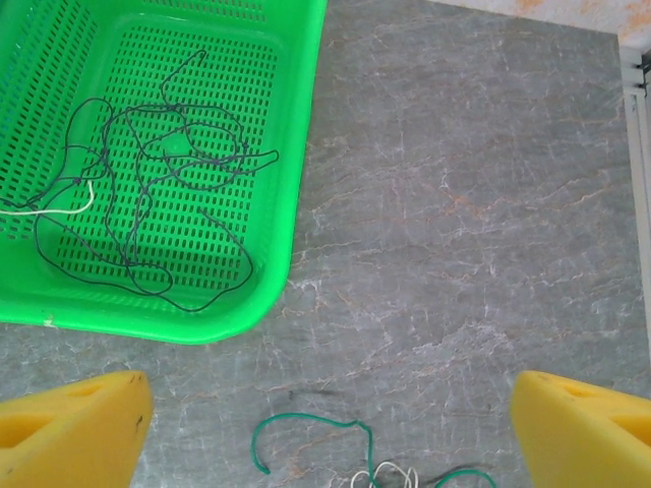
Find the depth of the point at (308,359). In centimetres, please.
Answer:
roughly 36.6 cm
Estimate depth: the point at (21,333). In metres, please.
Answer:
roughly 0.347 m
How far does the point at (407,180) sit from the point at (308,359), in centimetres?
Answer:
roughly 20.9 cm
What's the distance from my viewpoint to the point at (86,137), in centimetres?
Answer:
roughly 39.0 cm
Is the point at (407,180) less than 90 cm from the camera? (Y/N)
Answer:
Y
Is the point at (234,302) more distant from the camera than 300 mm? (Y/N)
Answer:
Y
